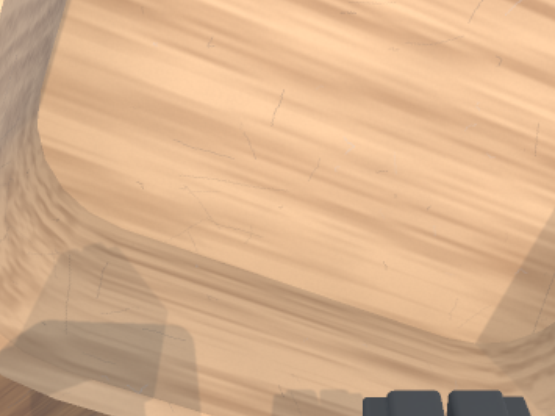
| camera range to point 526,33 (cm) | 22 |
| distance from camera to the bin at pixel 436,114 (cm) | 23 |
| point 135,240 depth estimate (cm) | 24 |
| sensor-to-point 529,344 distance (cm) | 25 |
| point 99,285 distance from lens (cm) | 22 |
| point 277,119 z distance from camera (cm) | 23 |
